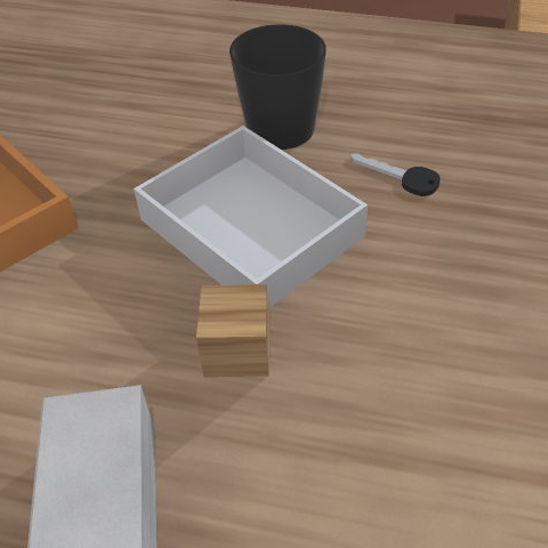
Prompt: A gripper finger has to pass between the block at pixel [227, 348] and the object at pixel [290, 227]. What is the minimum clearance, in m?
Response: 0.006 m

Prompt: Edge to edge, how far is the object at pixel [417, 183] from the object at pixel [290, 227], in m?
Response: 0.039 m

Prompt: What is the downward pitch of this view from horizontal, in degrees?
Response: 48°

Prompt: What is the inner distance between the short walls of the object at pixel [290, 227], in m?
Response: 0.088 m

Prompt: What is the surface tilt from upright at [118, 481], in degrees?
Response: 90°

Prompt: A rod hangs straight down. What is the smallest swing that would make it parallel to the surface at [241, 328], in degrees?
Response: 90°

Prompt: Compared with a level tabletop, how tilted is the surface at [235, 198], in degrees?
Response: 0°

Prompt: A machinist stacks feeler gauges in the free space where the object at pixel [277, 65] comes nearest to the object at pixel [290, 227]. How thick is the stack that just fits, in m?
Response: 0.010 m

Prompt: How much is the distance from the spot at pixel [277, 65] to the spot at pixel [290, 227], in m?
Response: 0.114 m

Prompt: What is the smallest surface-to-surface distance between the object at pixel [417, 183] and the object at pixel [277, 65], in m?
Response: 0.029 m

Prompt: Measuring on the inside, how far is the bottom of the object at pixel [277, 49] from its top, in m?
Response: 0.045 m

